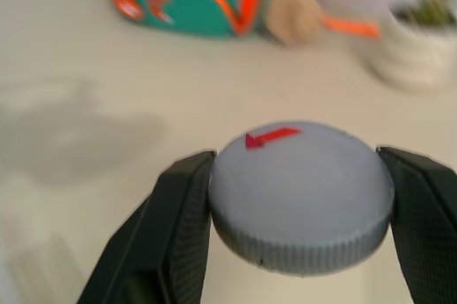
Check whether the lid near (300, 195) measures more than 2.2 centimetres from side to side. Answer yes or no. yes
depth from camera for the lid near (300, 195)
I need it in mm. 84
